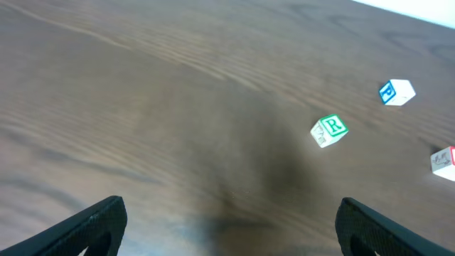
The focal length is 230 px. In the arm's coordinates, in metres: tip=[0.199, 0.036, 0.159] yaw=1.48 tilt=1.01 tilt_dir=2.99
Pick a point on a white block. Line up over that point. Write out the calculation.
White block: at (443, 158)
Going straight down, the gripper lands at: (209, 245)
Gap right in the image: about 0.302 m
Gap up in the image: about 0.106 m
Image right, in the arm's axes = (cos(yaw), sin(yaw)) = (cos(1.48), sin(1.48)) = (0.091, 0.996)
Image up, in the arm's axes = (-sin(yaw), cos(yaw)) = (-0.996, 0.091)
Move = gap right * image right + gap up * image up = 0.302 * (0.091, 0.996) + 0.106 * (-0.996, 0.091) = (-0.078, 0.310) m
Goal = tip + move = (0.199, 0.036) + (-0.078, 0.310) = (0.121, 0.346) m
Distance to move = sqrt((-0.078)^2 + 0.310^2) = 0.320 m
Already lined up (within 0.02 m)? 0.320 >= 0.02, so no
